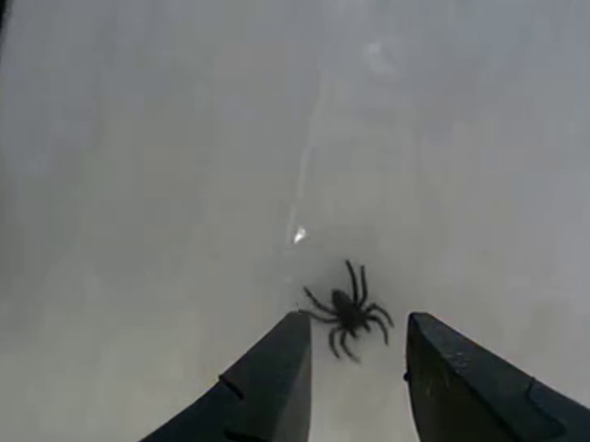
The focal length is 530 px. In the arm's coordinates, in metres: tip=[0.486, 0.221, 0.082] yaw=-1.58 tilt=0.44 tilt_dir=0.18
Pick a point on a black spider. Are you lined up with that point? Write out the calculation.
Black spider: at (350, 312)
Spot straight below the gripper: (372, 326)
Error right in the image ~ -0.007 m
Error up in the image ~ 0.005 m
Image right, in the arm's axes = (cos(yaw), sin(yaw)) = (cos(-1.58), sin(-1.58)) = (-0.009, -1.000)
Image up, in the arm's axes = (-sin(yaw), cos(yaw)) = (1.000, -0.009)
Move = error right * image right + error up * image up = -0.007 * (-0.009, -1.000) + 0.005 * (1.000, -0.009) = (0.005, 0.007) m
Target = tip + move = (0.486, 0.221) + (0.005, 0.007) = (0.491, 0.228) m
Length of the move = sqrt(0.005**2 + 0.007**2) = 0.009 m
Lined up (within 0.02 m)? 0.009 < 0.02, so yes
